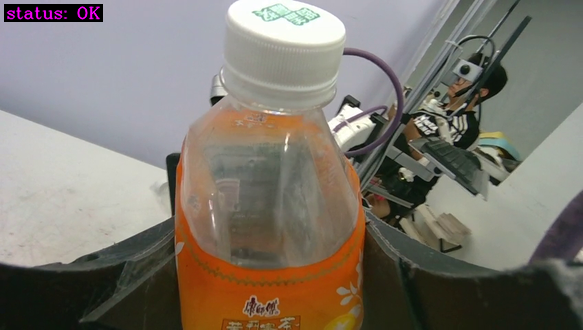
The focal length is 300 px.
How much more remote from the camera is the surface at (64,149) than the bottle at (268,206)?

Something like 0.583 metres.

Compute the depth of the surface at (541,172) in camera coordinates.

The surface at (541,172) sits about 1.954 metres away.

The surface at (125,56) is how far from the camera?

The depth is 0.690 metres.

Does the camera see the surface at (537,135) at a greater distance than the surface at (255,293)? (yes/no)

yes

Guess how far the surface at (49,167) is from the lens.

Its depth is about 0.604 metres.

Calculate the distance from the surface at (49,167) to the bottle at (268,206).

Roughly 0.714 metres.

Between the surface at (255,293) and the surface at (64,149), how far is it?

About 0.777 metres, straight-line.

